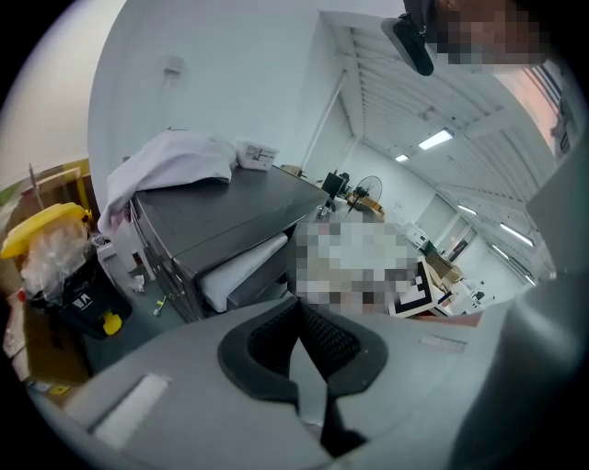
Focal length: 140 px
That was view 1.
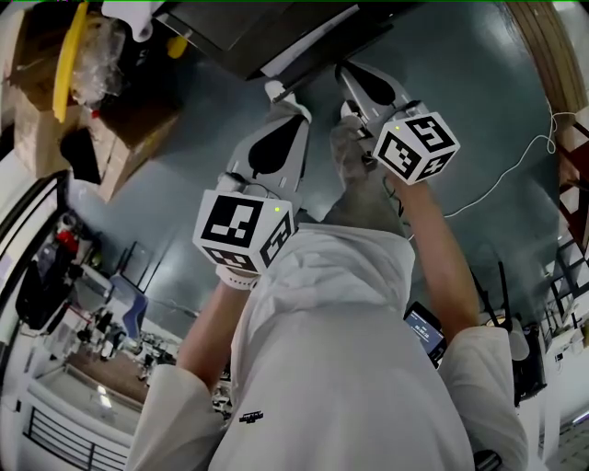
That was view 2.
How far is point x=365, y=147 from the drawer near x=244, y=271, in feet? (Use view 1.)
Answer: 20.3 ft
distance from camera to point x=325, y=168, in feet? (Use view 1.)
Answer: 12.4 ft
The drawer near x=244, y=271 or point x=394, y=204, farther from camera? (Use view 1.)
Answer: Point x=394, y=204
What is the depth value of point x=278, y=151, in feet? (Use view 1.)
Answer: 1.6 ft
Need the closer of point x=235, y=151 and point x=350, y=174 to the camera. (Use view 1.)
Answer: Point x=235, y=151
